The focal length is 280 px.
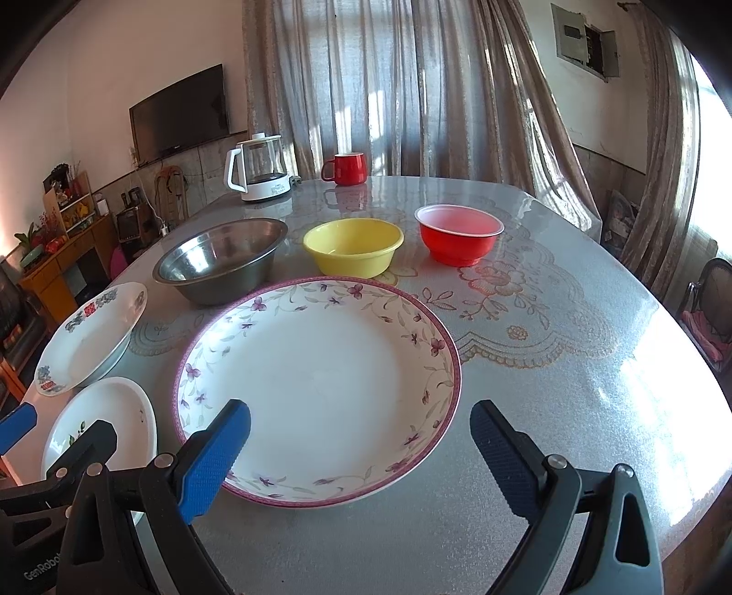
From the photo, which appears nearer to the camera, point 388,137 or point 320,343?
point 320,343

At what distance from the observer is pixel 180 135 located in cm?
149.1

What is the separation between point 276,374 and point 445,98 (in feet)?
6.245

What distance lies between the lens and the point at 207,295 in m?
0.261

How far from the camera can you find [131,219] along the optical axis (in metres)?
1.757

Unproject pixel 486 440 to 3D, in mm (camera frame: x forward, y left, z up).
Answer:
(87, -45, -43)

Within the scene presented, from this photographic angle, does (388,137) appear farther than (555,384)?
Yes

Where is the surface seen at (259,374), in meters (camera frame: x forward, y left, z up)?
(0.206, 0.078, -0.042)

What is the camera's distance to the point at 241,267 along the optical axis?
24.6cm

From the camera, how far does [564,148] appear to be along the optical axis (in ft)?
3.963

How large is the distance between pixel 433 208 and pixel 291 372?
11.37 inches

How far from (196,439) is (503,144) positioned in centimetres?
189.6

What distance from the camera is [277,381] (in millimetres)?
201

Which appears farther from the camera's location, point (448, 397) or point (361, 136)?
point (361, 136)

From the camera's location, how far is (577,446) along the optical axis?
0.460 feet

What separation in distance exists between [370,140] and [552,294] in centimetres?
166.0

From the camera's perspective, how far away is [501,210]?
52.2 cm

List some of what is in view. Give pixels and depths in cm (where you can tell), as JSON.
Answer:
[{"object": "chair", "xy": [707, 316]}, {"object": "white kettle", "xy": [259, 167], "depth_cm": 59.6}, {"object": "purple-flower-rimmed plate", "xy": [320, 385], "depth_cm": 19.8}, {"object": "red mug", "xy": [346, 168], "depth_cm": 66.0}, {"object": "steel bowl", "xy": [222, 259], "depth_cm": 34.1}, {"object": "red bowl", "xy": [458, 234]}]
